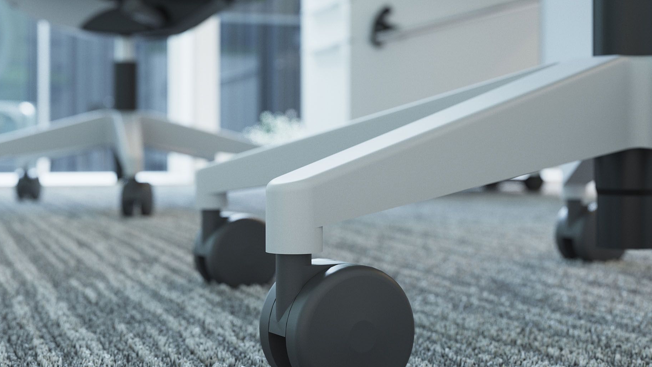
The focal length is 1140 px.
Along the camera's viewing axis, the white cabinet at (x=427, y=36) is 2.838 metres out.
